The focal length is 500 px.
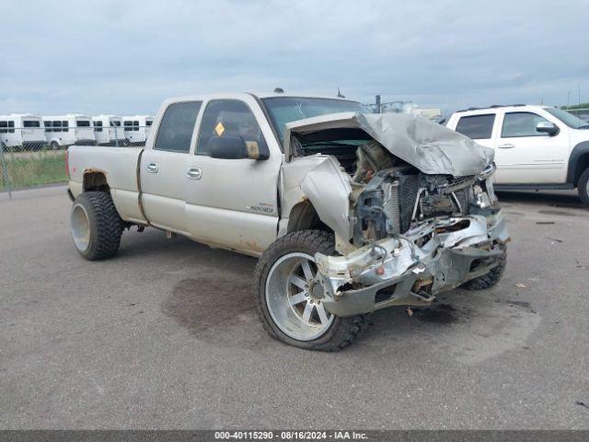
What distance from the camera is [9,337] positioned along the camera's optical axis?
4094mm

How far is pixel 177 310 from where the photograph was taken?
181 inches

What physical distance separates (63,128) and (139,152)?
1030 inches

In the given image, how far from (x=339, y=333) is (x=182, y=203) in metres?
2.40

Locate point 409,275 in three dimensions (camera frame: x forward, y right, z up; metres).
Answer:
(3.25, 0.74, -0.35)

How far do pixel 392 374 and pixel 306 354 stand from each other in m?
0.64

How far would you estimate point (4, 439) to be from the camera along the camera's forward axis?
2.75 meters

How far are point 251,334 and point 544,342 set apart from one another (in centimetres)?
218

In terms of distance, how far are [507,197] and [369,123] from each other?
26.9 feet

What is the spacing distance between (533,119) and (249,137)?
6930 mm

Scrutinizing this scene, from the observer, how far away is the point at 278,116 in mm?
4598

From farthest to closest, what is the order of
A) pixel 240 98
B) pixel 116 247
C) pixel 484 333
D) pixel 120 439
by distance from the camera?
pixel 116 247 > pixel 240 98 > pixel 484 333 > pixel 120 439

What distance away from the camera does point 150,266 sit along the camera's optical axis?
19.9ft

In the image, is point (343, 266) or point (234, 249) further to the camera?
point (234, 249)

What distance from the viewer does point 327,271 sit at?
327 centimetres

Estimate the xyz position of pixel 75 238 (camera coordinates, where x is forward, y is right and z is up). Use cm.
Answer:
(659, -287, -22)

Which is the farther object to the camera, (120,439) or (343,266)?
(343,266)

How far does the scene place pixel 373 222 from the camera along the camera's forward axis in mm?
3381

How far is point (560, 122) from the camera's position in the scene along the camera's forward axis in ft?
29.8

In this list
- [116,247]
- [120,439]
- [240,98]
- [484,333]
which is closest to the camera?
[120,439]

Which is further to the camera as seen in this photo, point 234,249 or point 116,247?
point 116,247

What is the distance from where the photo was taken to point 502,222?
4004 millimetres

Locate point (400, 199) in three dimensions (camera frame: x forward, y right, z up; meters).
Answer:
(3.63, 0.77, 0.16)
